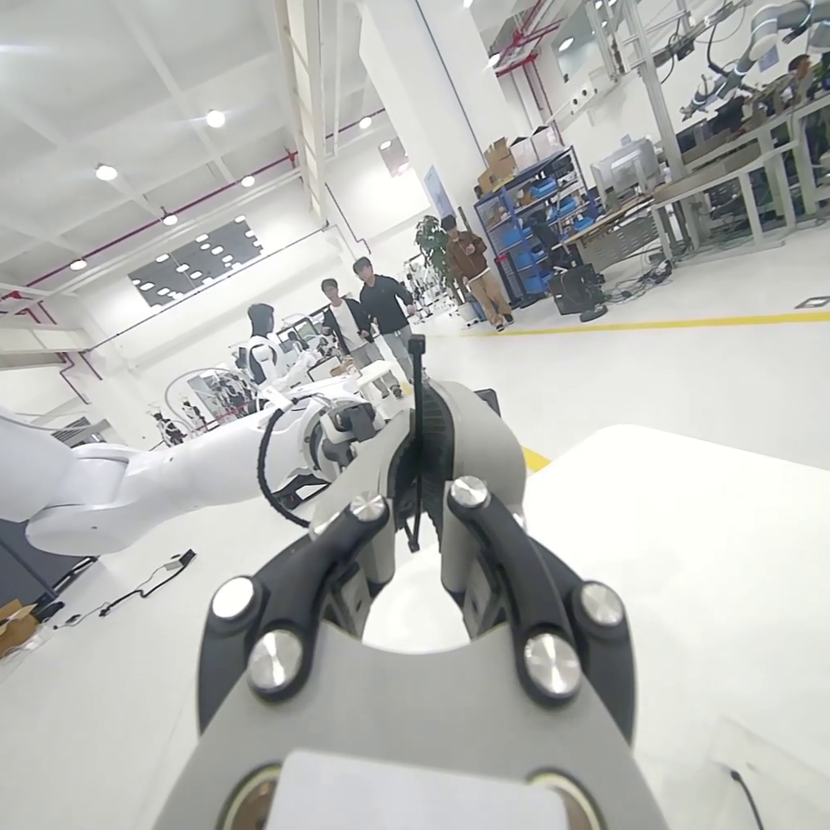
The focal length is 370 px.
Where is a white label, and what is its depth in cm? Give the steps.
Pixel: (337, 809)
Edge pixels: (272, 807), (563, 807)
Span in the image = 563 − 272 = 291 px
Physical span ≈ 3.5 cm
Distance = focal length × physical span / span in the image = 370 × 3.5 / 291 = 4.5 cm
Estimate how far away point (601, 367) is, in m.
2.438
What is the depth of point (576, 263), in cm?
366.5
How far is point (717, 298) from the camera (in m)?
2.486
